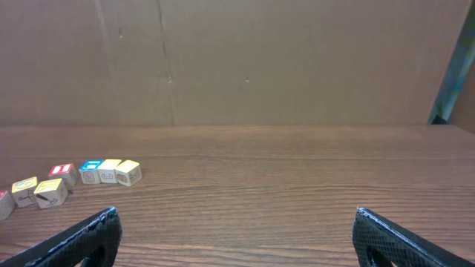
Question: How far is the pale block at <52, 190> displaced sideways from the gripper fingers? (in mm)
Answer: 274 to the left

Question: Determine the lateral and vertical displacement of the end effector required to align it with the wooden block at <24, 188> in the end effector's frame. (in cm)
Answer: 31.9 to the left and 15.3 down

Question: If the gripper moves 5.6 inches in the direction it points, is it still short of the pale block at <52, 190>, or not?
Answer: Yes

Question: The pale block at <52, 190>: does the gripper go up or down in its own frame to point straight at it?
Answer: down

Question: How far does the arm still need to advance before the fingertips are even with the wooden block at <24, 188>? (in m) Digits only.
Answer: 0.217

